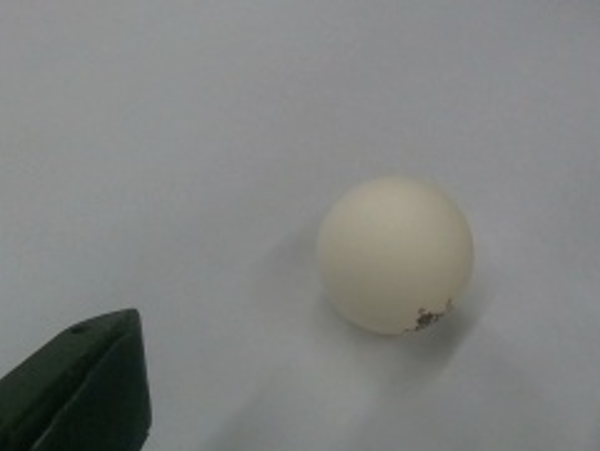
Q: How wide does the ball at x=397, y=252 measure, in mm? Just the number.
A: 38
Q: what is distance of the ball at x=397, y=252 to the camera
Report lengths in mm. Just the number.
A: 124
